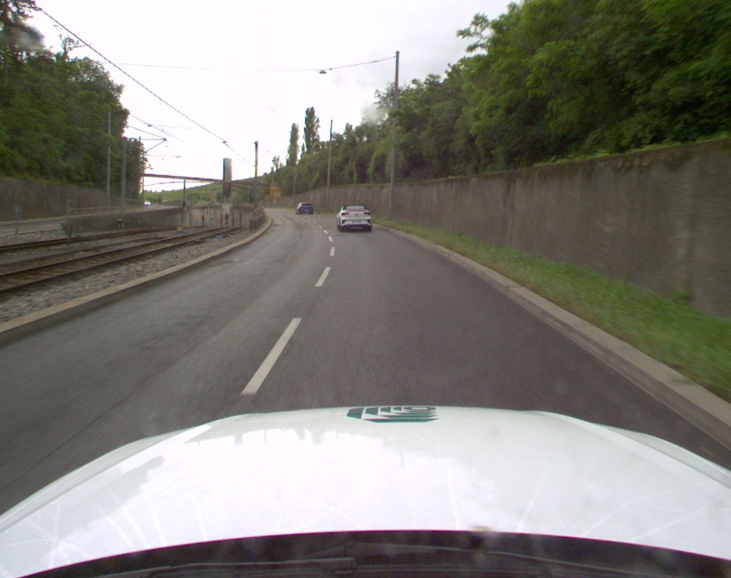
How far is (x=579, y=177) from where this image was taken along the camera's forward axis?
31.9 ft

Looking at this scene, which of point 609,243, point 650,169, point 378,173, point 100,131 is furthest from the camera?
point 100,131

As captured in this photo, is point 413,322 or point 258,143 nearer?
point 413,322

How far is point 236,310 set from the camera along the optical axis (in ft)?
27.4

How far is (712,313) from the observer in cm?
586

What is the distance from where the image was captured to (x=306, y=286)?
10.4 meters

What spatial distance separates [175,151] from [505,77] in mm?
32148

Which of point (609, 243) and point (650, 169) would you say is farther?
point (609, 243)

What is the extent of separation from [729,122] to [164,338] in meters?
9.42

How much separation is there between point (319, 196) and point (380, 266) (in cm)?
6516

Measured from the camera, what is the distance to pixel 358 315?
7573 mm

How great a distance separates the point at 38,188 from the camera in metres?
42.9

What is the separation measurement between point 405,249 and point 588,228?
8892mm

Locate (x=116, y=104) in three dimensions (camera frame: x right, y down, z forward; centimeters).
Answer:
(-3335, -2438, 7108)

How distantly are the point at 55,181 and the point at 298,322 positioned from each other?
53.0m

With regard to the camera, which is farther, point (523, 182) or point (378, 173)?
point (378, 173)

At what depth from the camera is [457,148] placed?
25.5 metres

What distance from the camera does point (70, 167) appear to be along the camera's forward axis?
53.4m

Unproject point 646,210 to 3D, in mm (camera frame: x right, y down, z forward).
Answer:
(3926, -1071, 7326)

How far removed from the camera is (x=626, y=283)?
7.61m

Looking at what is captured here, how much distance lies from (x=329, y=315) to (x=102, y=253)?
46.8 feet

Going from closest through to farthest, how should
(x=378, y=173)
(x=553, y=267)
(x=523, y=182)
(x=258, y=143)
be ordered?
(x=553, y=267), (x=523, y=182), (x=258, y=143), (x=378, y=173)

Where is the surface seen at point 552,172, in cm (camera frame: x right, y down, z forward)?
(401, -244, 1117)
